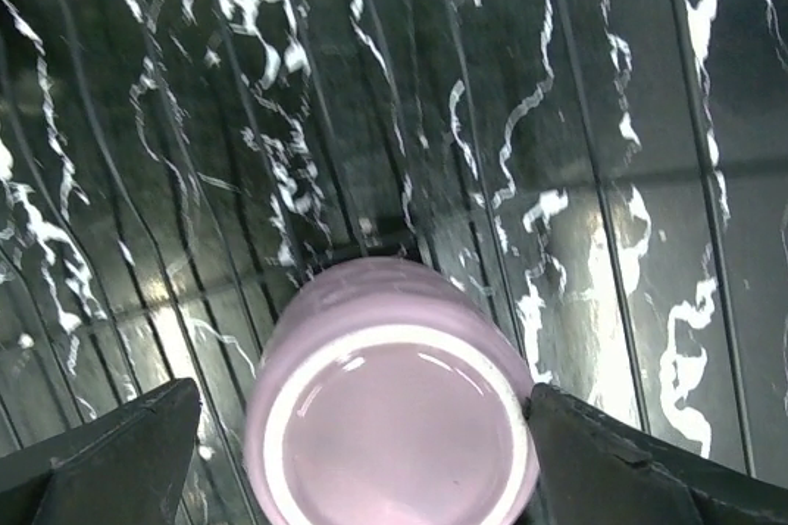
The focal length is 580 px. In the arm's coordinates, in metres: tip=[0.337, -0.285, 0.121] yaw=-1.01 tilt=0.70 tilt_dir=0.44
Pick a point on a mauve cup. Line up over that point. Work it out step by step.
Mauve cup: at (391, 459)
Where the gripper would land: (365, 395)
Offset right in the picture ≈ 0.008 m
Offset up in the picture ≈ -0.018 m
Picture right, in the arm's axes = (cos(yaw), sin(yaw)) = (cos(-1.01), sin(-1.01)) = (0.532, -0.847)
Picture up, in the arm's axes = (-sin(yaw), cos(yaw)) = (0.847, 0.532)
Move = offset right × picture right + offset up × picture up = 0.008 × (0.532, -0.847) + (-0.018) × (0.847, 0.532) = (-0.011, -0.016) m
Goal = tip + move = (0.337, -0.285) + (-0.011, -0.016) = (0.326, -0.301) m
Length of the move = √((-0.011)² + (-0.016)²) = 0.019 m
Lined up before the move (within 0.02 m)? 0.019 < 0.02, so yes
